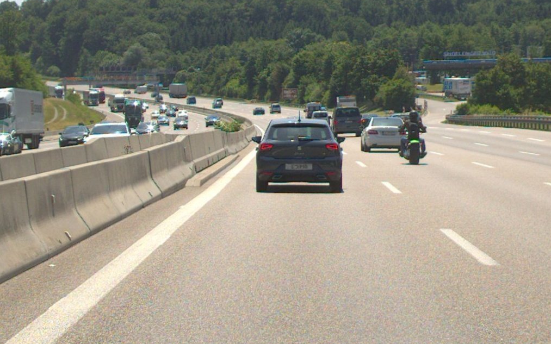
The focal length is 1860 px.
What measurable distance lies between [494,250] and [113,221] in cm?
524

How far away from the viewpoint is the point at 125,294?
1521 cm

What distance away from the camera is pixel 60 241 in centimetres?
1893

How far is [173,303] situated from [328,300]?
4.20 feet

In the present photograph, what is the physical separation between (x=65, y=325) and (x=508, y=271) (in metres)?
5.86

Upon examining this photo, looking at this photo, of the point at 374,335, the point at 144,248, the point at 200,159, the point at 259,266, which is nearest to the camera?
the point at 374,335

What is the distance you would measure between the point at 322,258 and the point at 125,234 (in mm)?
4171

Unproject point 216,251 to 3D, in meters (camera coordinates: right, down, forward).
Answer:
(-0.62, 0.85, 19.96)

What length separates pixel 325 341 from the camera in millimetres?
12287

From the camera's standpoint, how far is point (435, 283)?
1649 cm

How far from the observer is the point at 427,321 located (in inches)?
530

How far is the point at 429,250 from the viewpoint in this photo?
67.7 feet

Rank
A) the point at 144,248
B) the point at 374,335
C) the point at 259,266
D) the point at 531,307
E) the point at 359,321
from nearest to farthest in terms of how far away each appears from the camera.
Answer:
the point at 374,335, the point at 359,321, the point at 531,307, the point at 259,266, the point at 144,248

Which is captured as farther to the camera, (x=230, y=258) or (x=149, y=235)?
(x=149, y=235)

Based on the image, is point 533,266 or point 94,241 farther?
point 94,241

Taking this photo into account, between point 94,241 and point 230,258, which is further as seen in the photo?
point 94,241

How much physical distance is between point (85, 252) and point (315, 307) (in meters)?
5.59

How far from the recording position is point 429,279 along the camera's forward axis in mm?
16918

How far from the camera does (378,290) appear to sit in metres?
15.8

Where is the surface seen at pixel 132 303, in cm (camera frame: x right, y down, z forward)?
(-111, 102, 1464)

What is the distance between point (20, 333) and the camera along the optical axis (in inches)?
497

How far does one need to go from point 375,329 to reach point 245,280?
3874 millimetres

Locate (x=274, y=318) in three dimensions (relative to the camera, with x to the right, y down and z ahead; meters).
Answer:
(0.00, 1.07, 13.72)
